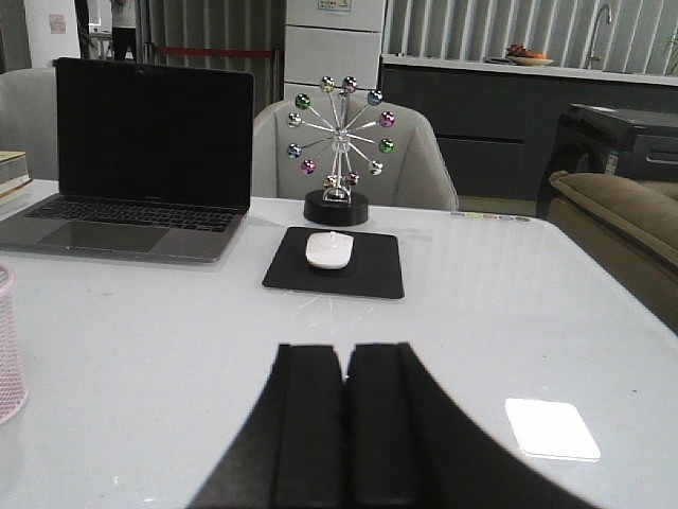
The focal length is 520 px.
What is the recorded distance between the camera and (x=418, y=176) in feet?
3.249

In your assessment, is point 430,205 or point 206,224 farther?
point 430,205

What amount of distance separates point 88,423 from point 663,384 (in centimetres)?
48.2

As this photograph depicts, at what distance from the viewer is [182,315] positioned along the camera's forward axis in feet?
1.719

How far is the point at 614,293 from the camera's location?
2.126ft

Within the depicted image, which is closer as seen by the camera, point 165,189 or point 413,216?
point 165,189

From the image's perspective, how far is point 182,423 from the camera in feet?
1.261

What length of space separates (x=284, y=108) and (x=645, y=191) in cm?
98.5

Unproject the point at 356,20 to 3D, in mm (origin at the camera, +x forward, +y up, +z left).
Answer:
(3057, 1290, -121)

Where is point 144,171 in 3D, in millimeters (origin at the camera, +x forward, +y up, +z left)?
(817, 111, 298)

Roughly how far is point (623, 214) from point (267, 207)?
0.971 m

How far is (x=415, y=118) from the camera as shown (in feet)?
3.465

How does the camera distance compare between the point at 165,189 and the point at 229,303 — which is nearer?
the point at 229,303

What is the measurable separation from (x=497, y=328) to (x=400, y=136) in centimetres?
57.5

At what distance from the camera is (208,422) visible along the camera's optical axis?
387mm

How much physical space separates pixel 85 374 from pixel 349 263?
1.105ft

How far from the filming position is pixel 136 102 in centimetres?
79.4

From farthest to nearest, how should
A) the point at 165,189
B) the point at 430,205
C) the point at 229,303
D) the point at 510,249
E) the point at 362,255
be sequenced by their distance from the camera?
the point at 430,205, the point at 165,189, the point at 510,249, the point at 362,255, the point at 229,303

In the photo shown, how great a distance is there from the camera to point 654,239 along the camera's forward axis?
47.32 inches

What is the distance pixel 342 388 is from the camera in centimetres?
10.1

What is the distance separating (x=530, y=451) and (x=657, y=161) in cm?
162.3

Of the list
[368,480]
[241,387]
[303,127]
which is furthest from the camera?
[303,127]

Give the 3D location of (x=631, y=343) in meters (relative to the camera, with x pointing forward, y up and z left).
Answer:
(0.537, -0.103, -0.302)
